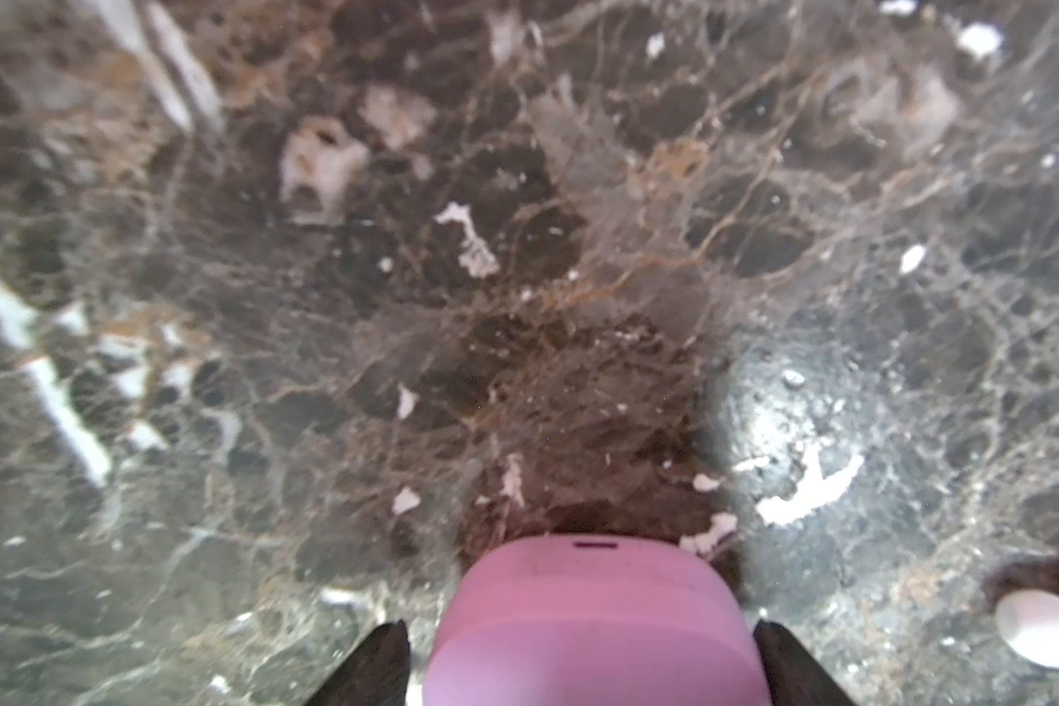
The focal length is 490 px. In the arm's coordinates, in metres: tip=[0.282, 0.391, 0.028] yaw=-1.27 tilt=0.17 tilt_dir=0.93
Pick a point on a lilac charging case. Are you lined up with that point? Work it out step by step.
Lilac charging case: at (597, 677)
Spot straight below the gripper: (569, 652)
Error right in the image ≈ 0.006 m
Error up in the image ≈ 0.010 m (as if seen from straight overhead; perspective puts the point's pixel below the landing spot)
Image right, in the arm's axes = (cos(yaw), sin(yaw)) = (cos(-1.27), sin(-1.27)) = (0.296, -0.955)
Image up, in the arm's axes = (-sin(yaw), cos(yaw)) = (0.955, 0.296)
Move = error right * image right + error up * image up = 0.006 * (0.296, -0.955) + 0.010 * (0.955, 0.296) = (0.011, -0.003) m
Goal = tip + move = (0.282, 0.391) + (0.011, -0.003) = (0.293, 0.388) m
Distance to move = sqrt(0.011^2 + (-0.003)^2) = 0.011 m
Lined up (within 0.02 m)? 0.011 < 0.02, so yes
